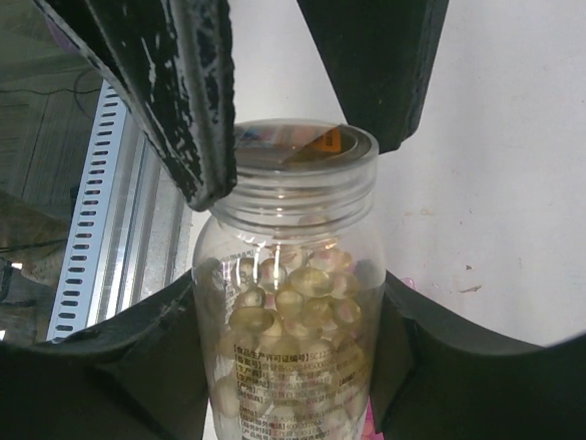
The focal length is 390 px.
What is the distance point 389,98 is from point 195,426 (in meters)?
0.10

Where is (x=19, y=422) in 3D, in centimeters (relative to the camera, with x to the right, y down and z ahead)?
(-3.1, 2.3, 4.4)

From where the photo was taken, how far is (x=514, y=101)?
1.058ft

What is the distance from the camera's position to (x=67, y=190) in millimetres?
1343

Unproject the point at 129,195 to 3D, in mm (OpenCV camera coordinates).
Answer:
(-158, -23, 376)

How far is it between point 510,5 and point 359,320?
38.3cm

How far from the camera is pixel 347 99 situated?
104 mm

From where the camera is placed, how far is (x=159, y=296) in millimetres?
103

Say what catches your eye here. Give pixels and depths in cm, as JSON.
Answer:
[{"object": "bottle", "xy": [295, 266], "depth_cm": 8.3}]

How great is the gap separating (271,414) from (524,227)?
27.1 cm

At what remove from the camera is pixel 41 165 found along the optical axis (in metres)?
1.42

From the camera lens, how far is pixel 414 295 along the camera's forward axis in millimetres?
104

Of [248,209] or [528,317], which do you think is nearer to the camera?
[248,209]

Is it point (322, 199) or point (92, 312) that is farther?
point (92, 312)

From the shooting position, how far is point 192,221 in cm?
35.1

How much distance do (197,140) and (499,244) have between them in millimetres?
289

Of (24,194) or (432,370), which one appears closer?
(432,370)

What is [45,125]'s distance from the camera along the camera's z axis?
147.6 cm
